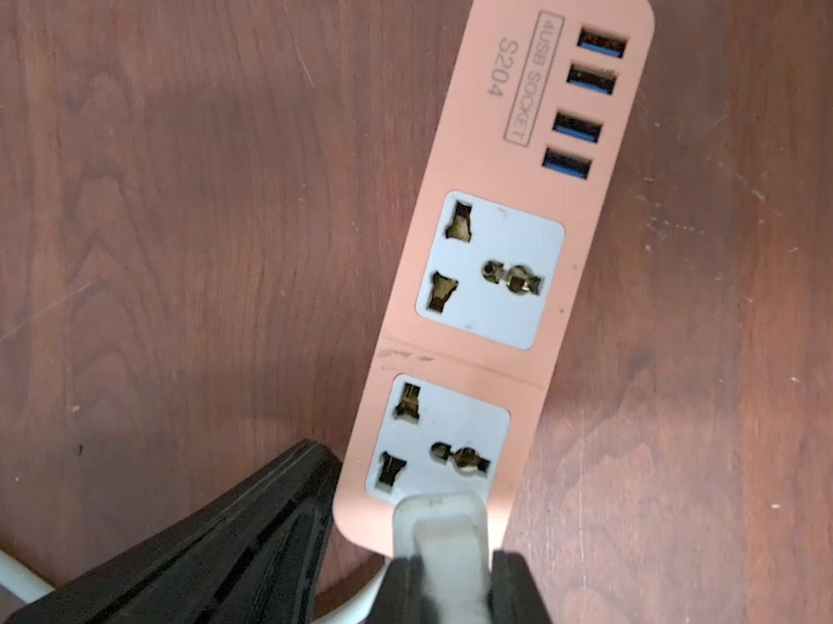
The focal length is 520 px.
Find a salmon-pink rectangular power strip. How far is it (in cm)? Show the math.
Position in the image: (558, 31)
Edge pixels: (405, 241), (576, 290)
Span in pixels = sqrt((576 - 405)^2 + (290 - 241)^2) = 178 px
True span: about 5.4 cm
Distance from the camera = focal length * true span / span in pixels = 520 * 5.4 / 178 = 15.8 cm
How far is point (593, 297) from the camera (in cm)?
17.5
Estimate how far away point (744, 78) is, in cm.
17.1
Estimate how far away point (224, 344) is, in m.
0.18
